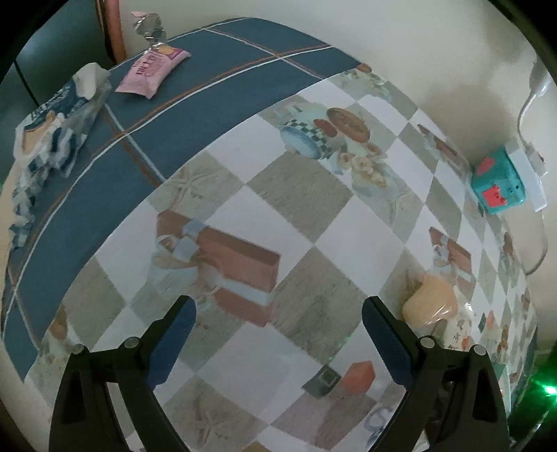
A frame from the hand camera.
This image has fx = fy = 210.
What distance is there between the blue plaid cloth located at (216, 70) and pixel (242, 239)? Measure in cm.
Approx. 21.1 cm.
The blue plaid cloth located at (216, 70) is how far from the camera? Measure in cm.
Approx. 18.6 cm.
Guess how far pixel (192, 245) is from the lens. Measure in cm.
Approx. 13.4 cm.
